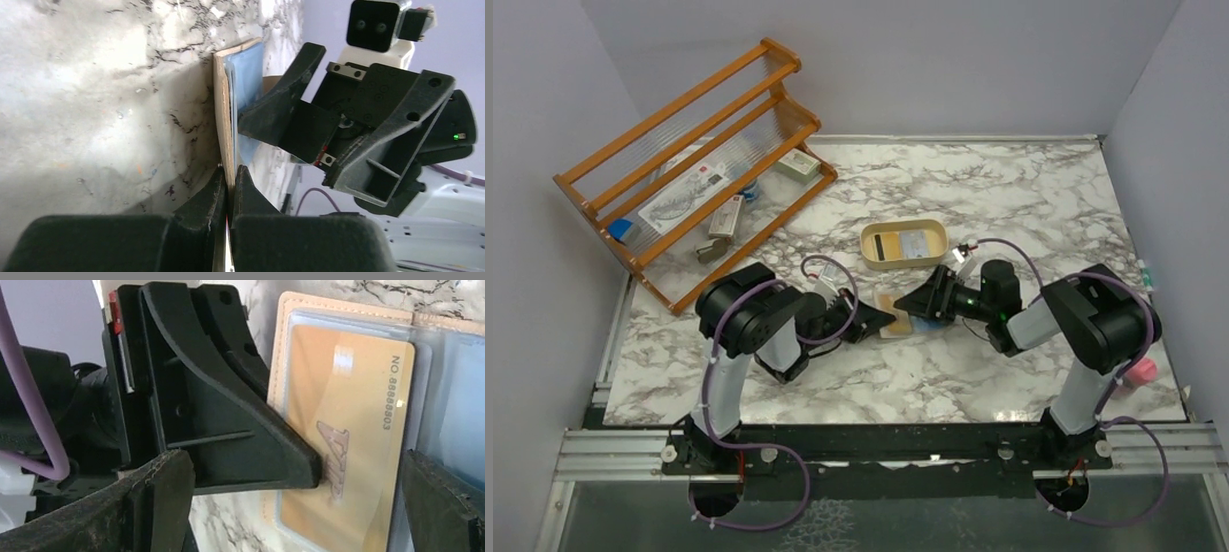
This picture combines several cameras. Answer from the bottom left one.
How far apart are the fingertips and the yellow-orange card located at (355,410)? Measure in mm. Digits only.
28
